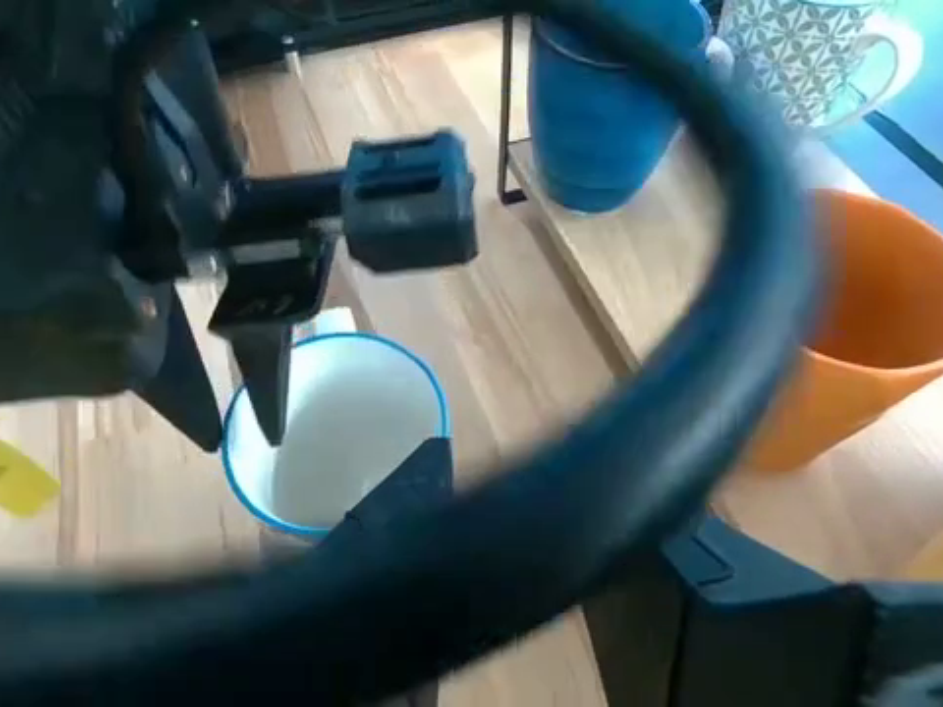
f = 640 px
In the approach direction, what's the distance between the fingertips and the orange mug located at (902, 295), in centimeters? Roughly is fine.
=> 15 centimeters
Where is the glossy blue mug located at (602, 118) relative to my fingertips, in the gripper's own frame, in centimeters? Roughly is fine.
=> 6 centimeters to the right, 5 centimeters up, 24 centimeters forward
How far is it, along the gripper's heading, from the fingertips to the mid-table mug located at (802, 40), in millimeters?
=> 262 millimeters
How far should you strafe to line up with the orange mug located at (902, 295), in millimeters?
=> 168 millimeters to the right
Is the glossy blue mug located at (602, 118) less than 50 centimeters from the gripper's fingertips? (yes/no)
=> Yes
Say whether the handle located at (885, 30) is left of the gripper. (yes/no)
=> No
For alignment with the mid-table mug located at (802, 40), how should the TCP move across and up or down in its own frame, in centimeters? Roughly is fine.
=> 17 centimeters to the right, 9 centimeters up
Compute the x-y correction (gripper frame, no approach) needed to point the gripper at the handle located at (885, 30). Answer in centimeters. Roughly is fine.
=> 20 centimeters to the right, 10 centimeters up
